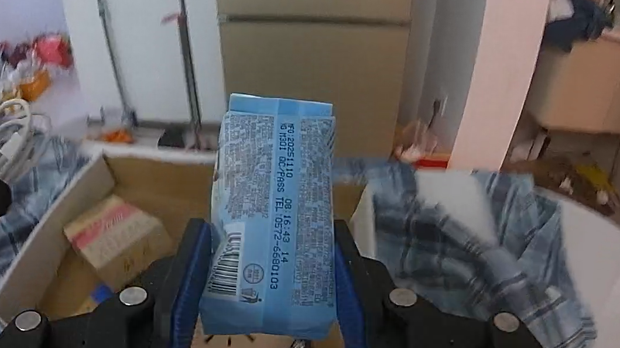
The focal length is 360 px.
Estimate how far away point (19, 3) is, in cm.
241.1
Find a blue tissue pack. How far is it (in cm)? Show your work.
Position in the image: (273, 207)
Edge pixels: (211, 213), (332, 221)
Span in pixels = √((332 − 211)² + (221 − 213)²) = 121 px
True span ≈ 3.8 cm
Distance from the camera = focal length × true span / span in pixels = 360 × 3.8 / 121 = 11.3 cm
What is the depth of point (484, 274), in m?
0.193
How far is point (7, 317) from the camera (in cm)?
17.8
